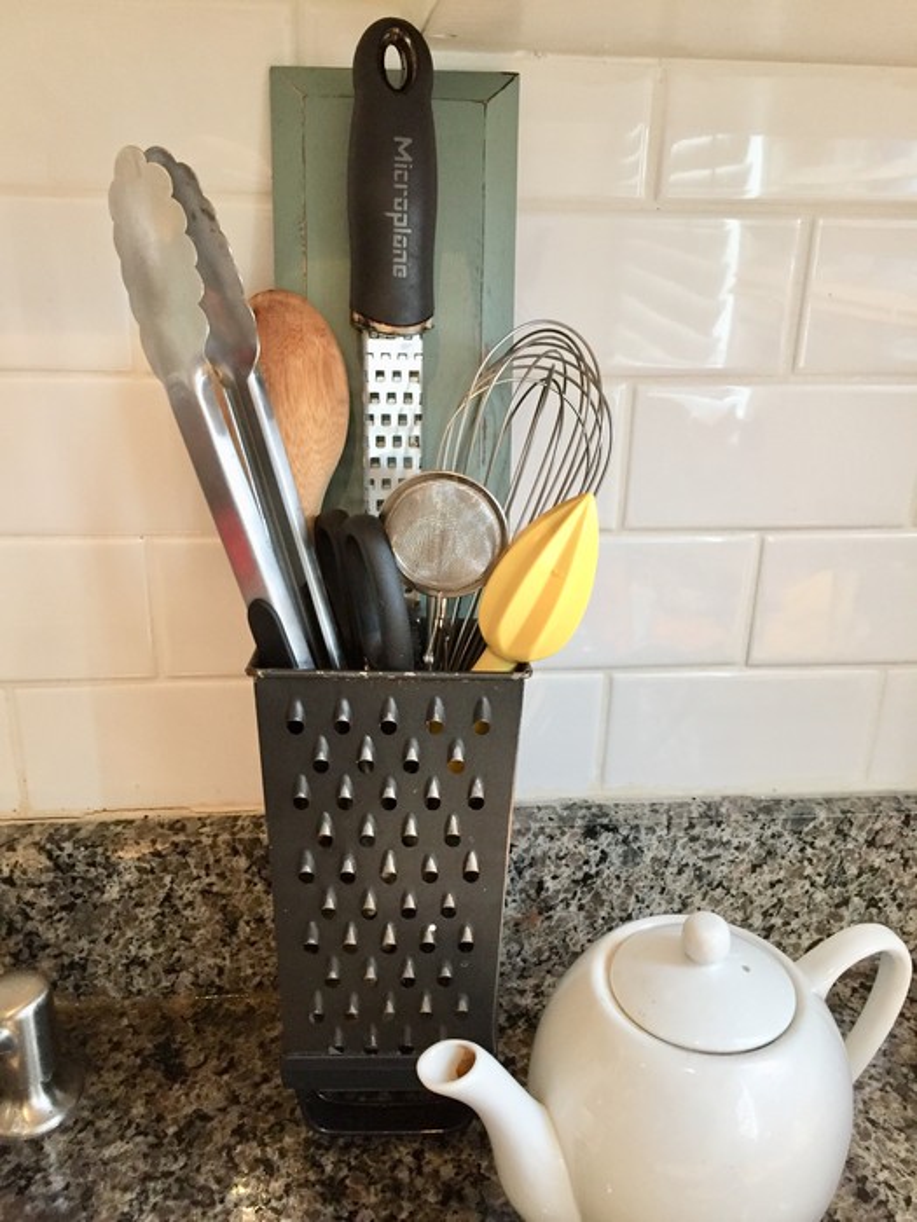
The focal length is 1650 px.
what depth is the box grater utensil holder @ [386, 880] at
27.9 inches

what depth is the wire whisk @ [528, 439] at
29.8 inches

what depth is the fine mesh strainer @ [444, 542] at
27.6 inches

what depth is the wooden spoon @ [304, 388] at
28.6 inches

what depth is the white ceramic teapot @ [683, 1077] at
25.2 inches

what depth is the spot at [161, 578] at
31.5 inches

